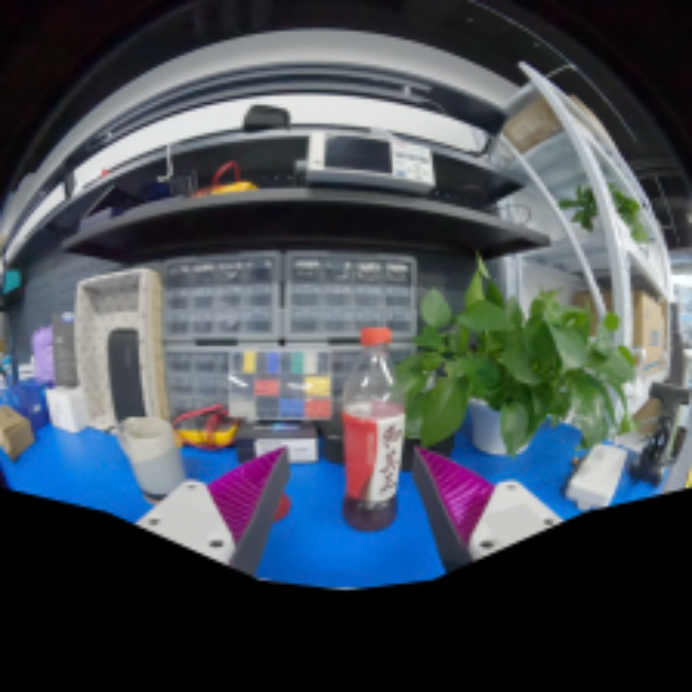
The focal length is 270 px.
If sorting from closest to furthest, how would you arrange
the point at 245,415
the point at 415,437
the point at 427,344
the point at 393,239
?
the point at 415,437
the point at 427,344
the point at 245,415
the point at 393,239

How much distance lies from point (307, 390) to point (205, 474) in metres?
0.240

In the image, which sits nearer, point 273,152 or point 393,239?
point 273,152

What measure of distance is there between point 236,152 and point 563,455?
983mm

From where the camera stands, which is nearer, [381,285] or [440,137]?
[381,285]

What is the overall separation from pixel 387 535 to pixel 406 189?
1.677ft

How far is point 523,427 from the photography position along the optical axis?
266 mm

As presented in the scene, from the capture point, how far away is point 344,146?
34.4 centimetres

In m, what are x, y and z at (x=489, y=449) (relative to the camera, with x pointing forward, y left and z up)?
(0.432, -0.269, -0.199)

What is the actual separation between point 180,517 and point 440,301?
17.74 inches

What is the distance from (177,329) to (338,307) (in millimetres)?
356

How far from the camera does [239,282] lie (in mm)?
514

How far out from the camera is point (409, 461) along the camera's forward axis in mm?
393

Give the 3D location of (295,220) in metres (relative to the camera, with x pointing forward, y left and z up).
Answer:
(0.505, 0.108, 0.253)

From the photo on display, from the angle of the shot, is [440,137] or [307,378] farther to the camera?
[440,137]

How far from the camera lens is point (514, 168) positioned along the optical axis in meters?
0.658

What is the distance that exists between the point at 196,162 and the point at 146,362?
19.84 inches

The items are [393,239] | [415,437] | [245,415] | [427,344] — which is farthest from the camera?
[393,239]

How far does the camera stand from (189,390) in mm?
516

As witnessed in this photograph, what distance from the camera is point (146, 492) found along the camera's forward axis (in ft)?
0.794

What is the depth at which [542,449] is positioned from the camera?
40.9 centimetres

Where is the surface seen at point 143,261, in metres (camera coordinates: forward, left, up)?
(0.618, 0.627, 0.256)

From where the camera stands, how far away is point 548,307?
340 millimetres
